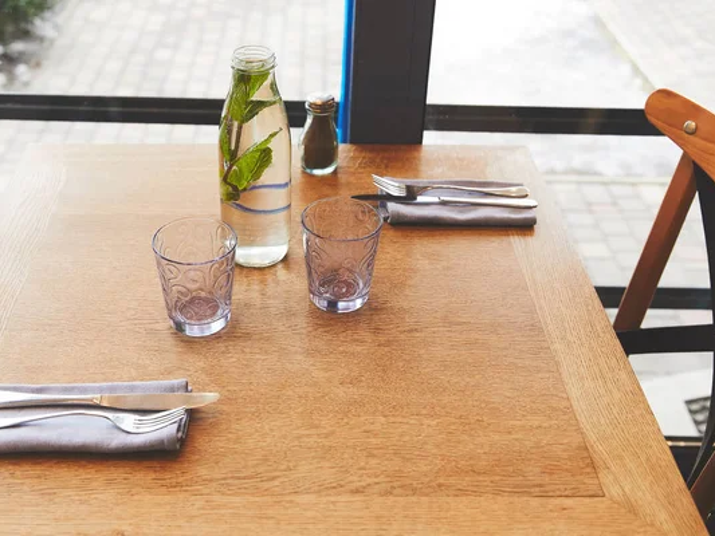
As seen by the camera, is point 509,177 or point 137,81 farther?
point 137,81

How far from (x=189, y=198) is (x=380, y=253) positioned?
0.31m

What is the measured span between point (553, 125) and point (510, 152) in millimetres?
486

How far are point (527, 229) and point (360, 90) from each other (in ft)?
1.54

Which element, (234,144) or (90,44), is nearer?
(234,144)

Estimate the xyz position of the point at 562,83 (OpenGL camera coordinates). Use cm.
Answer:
(46, 42, -177)

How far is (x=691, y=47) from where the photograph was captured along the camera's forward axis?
1762 millimetres

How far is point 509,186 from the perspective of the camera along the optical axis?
3.88 ft

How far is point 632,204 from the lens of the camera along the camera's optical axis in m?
2.09

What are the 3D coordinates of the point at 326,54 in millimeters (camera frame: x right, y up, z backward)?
(-65, 450, -1646)

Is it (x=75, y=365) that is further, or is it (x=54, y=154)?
(x=54, y=154)

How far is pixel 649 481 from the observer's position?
738mm

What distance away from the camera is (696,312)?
2.08 metres

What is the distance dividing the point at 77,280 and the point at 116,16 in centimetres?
87

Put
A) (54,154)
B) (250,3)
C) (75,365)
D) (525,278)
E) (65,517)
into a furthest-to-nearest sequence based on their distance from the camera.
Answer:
1. (250,3)
2. (54,154)
3. (525,278)
4. (75,365)
5. (65,517)

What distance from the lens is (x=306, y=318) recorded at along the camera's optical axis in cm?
93

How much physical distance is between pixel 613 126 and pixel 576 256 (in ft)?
2.72

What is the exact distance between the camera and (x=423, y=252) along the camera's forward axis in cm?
107

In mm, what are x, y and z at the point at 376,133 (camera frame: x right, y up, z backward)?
(35, 255, -1483)

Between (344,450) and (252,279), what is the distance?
1.05 ft

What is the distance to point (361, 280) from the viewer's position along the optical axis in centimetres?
95

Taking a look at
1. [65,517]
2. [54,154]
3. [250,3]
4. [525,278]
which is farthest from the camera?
[250,3]

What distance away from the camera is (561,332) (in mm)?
930
